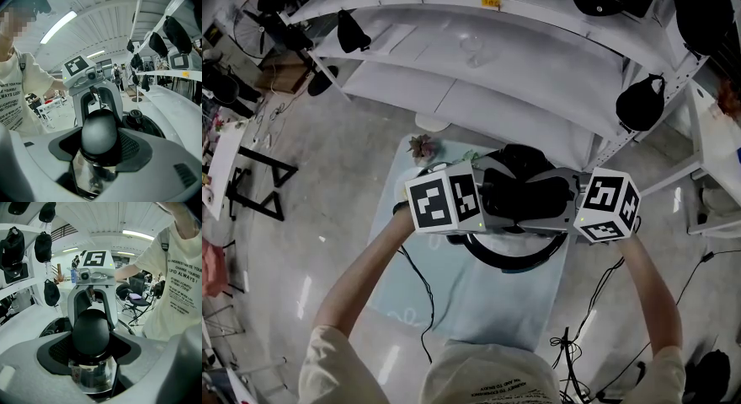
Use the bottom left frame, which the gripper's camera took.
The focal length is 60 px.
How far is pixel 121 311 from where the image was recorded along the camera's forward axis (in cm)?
184.6

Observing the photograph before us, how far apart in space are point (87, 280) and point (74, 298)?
54 millimetres

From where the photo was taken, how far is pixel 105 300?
0.394ft

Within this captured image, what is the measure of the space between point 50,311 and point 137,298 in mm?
1863

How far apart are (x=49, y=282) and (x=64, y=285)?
31.33 inches

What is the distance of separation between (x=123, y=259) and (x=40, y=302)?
21.917 feet

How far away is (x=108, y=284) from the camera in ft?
0.44

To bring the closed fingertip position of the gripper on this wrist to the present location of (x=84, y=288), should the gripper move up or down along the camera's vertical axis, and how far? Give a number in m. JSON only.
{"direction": "up", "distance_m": 0.086}

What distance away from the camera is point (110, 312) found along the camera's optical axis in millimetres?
109

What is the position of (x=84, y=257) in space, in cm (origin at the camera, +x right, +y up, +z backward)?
(-3.9, 12.1, -12.8)

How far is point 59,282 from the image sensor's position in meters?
1.00

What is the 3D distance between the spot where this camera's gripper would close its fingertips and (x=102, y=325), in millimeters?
19

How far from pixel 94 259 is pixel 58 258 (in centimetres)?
545.6

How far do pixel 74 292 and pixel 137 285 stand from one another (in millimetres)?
1932

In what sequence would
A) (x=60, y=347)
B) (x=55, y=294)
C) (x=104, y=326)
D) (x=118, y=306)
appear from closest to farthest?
(x=60, y=347), (x=104, y=326), (x=55, y=294), (x=118, y=306)

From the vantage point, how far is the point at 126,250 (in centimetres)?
339.5

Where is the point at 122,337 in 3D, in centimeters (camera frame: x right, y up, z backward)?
(3.5, -5.2, -8.4)

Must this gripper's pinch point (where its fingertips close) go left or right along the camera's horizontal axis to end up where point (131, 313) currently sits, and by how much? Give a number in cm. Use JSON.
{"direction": "right", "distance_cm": 92.2}

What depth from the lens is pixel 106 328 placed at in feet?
0.34

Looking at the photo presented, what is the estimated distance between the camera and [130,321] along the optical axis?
4.884 ft

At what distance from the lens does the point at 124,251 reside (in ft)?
11.23

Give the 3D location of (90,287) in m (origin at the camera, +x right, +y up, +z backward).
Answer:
(-0.024, 0.038, -0.141)

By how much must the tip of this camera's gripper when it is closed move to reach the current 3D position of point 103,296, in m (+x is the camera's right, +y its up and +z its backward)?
(0.015, 0.066, -0.016)

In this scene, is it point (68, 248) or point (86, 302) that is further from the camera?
point (68, 248)

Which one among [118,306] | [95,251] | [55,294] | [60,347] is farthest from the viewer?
[118,306]

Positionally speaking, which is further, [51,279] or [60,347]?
[51,279]

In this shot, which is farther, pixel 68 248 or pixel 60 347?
pixel 68 248
